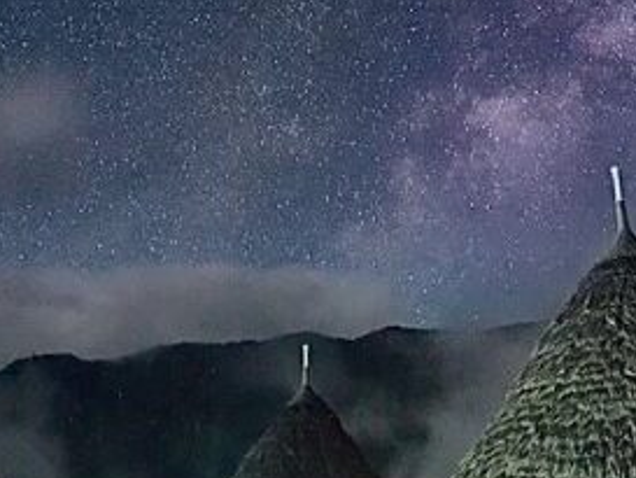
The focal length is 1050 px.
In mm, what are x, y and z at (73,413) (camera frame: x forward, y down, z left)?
(77127, 12501, 17763)

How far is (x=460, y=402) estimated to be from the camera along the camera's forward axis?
2917 inches

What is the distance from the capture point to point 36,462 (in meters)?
71.7

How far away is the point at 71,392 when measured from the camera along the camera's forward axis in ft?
259

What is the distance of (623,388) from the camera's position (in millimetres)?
14503

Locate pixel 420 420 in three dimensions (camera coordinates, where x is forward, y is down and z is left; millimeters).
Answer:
(73514, 12112, -6787)

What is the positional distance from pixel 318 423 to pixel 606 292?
1300cm

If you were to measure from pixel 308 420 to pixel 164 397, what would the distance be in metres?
52.0

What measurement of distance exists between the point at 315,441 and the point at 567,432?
43.5ft

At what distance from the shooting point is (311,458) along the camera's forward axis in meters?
26.5

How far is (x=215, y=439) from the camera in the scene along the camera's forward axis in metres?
74.3

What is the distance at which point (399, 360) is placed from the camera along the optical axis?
7875cm

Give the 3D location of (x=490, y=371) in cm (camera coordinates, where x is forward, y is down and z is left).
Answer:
(7635, 917, -1198)

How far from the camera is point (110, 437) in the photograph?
245ft

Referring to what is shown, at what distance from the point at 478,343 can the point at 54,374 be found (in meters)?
31.9

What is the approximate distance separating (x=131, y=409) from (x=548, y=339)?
64123mm

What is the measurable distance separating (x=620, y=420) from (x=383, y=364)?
212 ft

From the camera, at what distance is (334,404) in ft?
242
